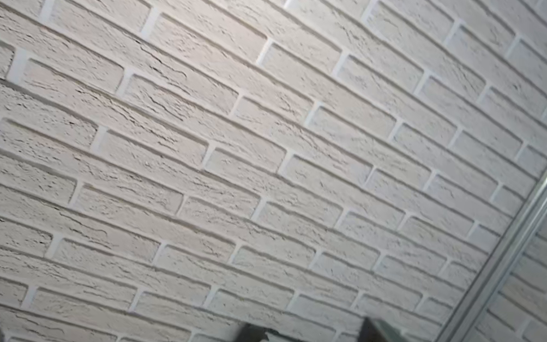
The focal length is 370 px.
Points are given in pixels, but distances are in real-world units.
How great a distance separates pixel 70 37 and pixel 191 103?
204 millimetres

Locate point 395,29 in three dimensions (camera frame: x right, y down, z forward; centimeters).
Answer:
(20.4, -23.5, 68.0)

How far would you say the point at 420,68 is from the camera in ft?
2.407

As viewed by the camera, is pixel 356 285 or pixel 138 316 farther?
pixel 356 285

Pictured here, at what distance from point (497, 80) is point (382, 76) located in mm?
267

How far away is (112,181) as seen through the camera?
0.554 m

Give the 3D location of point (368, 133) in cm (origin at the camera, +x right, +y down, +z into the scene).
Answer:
(16.6, -7.0, 73.8)

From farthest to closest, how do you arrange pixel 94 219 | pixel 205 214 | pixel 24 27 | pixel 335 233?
pixel 335 233, pixel 205 214, pixel 94 219, pixel 24 27

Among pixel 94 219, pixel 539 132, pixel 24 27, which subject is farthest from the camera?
pixel 539 132

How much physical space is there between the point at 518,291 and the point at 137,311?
32.52 inches

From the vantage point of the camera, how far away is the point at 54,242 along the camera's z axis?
0.548 metres

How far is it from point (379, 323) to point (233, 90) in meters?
0.519

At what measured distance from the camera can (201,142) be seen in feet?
1.957

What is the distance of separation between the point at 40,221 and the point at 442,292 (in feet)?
2.872

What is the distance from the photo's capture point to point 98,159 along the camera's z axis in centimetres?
53.1

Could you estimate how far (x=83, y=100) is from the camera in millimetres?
488

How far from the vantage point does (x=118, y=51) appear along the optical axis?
485mm

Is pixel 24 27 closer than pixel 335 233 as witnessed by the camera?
Yes

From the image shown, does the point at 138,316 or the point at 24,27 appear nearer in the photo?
the point at 24,27

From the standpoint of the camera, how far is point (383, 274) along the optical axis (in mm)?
886

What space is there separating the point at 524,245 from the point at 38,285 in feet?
3.332

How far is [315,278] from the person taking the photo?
81.1cm

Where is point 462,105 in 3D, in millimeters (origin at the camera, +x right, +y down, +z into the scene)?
(354, -127, 810)
